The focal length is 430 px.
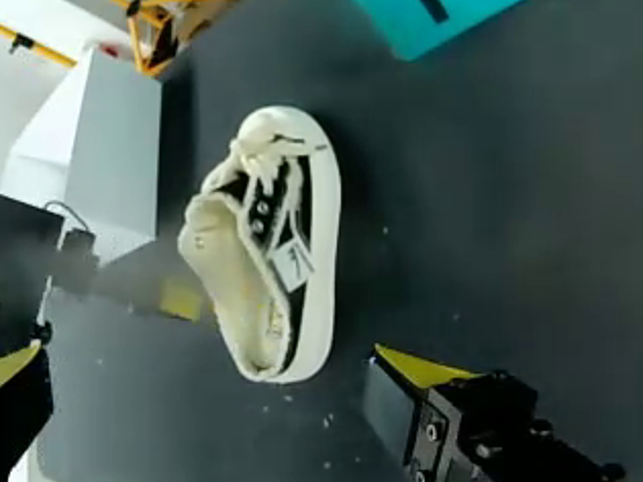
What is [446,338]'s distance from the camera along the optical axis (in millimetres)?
306

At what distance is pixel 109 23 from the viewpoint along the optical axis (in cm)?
191.3

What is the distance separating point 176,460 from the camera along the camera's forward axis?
0.418 m

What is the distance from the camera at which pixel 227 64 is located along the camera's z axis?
1.829 feet

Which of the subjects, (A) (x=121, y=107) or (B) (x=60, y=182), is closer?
(A) (x=121, y=107)

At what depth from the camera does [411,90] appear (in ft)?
1.233

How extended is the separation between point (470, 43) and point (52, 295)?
0.799m

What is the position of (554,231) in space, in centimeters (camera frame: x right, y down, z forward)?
(16.9, -0.3, 27.8)

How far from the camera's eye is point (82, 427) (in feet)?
1.767

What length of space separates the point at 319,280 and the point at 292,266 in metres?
0.023

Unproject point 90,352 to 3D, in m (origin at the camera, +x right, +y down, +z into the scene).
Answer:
(-0.339, 0.177, 0.572)

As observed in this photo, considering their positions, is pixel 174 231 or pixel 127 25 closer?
pixel 174 231

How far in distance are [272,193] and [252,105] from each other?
216mm

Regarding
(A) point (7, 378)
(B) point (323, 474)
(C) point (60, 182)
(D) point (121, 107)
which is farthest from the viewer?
(C) point (60, 182)

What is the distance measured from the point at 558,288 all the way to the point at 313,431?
222 millimetres

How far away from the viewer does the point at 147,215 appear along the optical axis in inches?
21.62

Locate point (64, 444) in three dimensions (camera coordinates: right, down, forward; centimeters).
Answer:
(-39.4, 34.8, 55.9)

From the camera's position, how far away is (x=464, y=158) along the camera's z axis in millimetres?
332

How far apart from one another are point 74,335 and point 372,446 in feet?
1.767

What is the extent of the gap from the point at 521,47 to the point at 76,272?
1.278 feet

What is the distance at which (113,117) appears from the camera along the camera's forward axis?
0.543 metres

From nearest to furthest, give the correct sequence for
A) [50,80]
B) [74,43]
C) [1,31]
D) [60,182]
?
[60,182] < [1,31] < [50,80] < [74,43]

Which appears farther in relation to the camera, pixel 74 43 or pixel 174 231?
pixel 74 43
